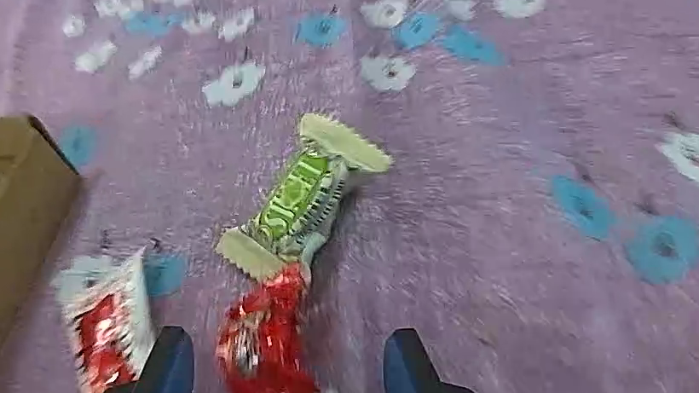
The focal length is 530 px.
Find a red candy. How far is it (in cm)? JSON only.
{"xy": [263, 349], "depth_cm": 13.3}
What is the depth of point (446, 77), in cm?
18.0
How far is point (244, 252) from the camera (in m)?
0.165
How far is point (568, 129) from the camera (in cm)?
15.3
